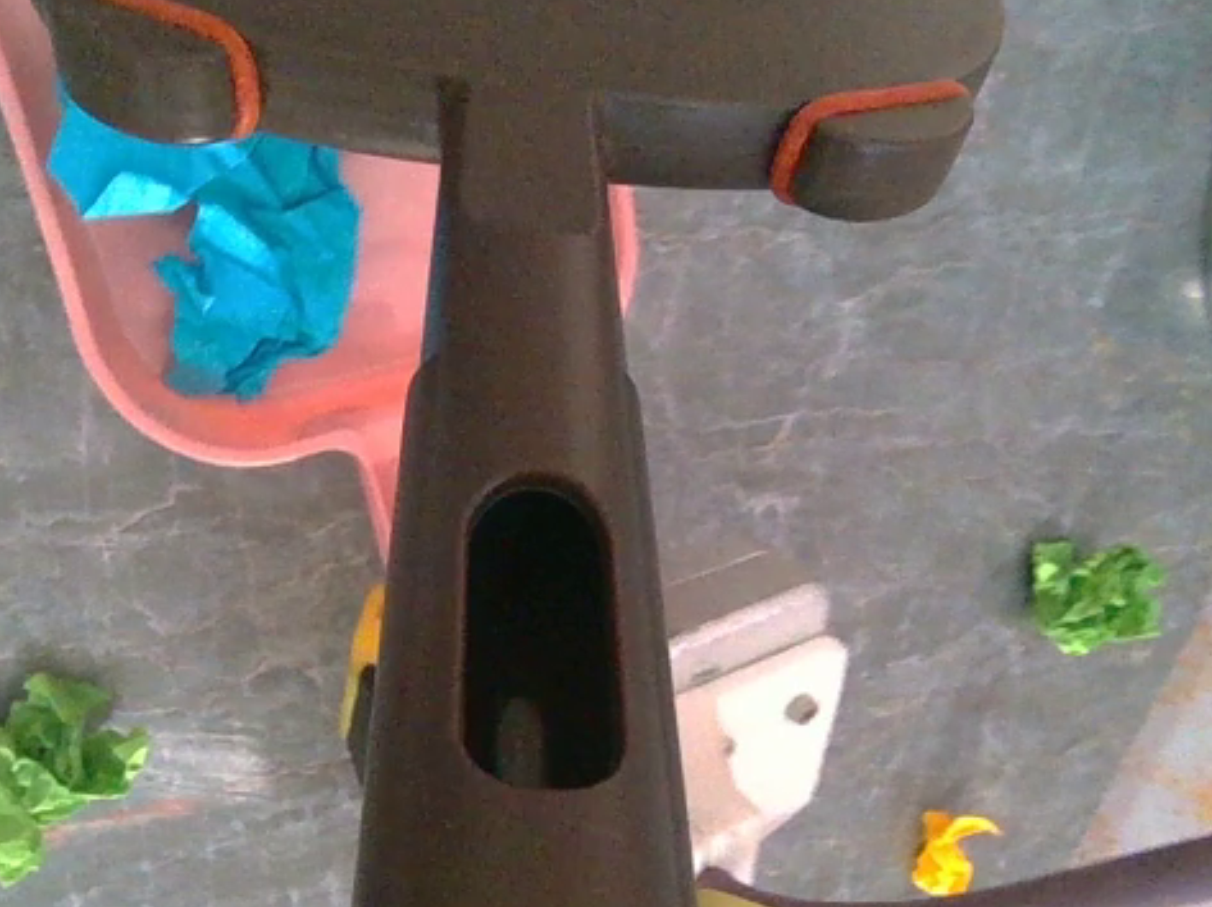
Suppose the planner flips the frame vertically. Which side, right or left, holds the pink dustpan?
Left
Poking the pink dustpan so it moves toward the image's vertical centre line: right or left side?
Left
